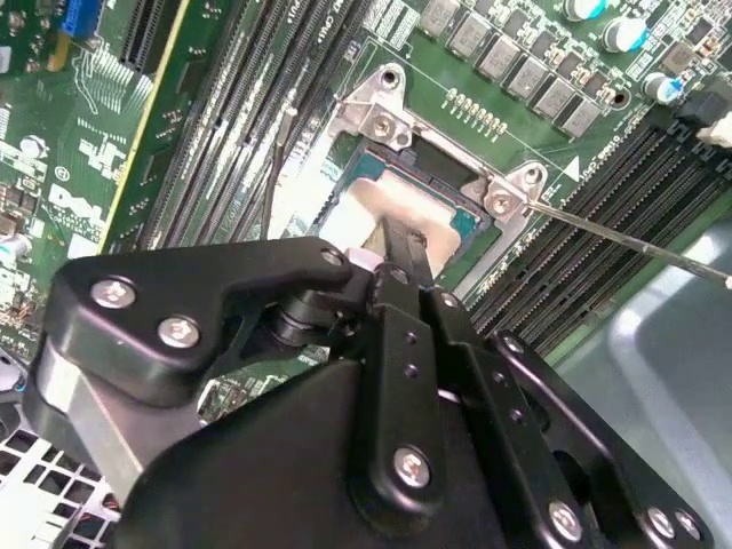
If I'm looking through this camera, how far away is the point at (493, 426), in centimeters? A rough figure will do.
Approx. 8 cm
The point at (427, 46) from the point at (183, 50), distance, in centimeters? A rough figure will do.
Approx. 7 cm
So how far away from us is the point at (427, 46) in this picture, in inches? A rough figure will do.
Approx. 5 in
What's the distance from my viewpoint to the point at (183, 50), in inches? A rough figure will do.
Approx. 5 in
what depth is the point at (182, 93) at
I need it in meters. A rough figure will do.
Approx. 0.13 m
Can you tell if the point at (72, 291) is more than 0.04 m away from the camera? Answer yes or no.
Yes
